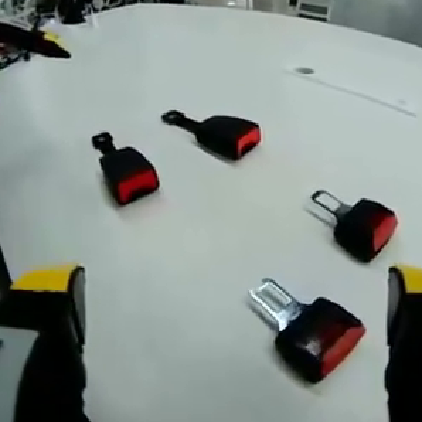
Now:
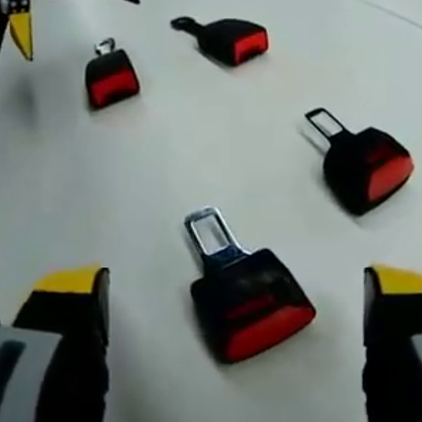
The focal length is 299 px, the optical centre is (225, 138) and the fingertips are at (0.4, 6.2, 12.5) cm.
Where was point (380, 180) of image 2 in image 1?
[379, 236]
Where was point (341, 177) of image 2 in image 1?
[351, 239]
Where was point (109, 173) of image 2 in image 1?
[160, 265]
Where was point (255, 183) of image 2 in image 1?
[287, 255]
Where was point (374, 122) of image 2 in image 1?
[362, 194]
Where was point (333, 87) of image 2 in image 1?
[316, 167]
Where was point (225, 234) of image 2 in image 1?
[285, 294]
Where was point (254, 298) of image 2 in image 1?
[327, 331]
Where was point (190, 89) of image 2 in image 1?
[204, 183]
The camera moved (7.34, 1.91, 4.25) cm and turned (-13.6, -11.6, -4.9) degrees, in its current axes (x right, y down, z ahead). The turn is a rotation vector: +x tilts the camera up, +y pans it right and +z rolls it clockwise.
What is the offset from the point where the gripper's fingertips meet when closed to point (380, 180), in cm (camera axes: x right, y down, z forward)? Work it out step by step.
In image 1: (379, 236)
Lens distortion: too large to triangulate
Estimated depth ≈ 15.7 cm
Right of the camera ≈ 9.0 cm
Down from the camera ≈ 2.5 cm
From the fingertips = (right, down, depth) - fingertips = (9.0, 2.5, 15.7) - (0.4, 6.2, 12.5) = (8.6, -3.7, 3.2) cm
Between the fingers? no
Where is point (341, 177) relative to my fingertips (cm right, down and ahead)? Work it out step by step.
In image 1: (351, 239)
Lens distortion: too large to triangulate
Estimated depth ≈ 17.1 cm
Right of the camera ≈ 7.1 cm
Down from the camera ≈ 2.4 cm
From the fingertips = (right, down, depth) - fingertips = (7.1, 2.4, 17.1) - (0.4, 6.2, 12.5) = (6.7, -3.8, 4.6) cm
Between the fingers? no
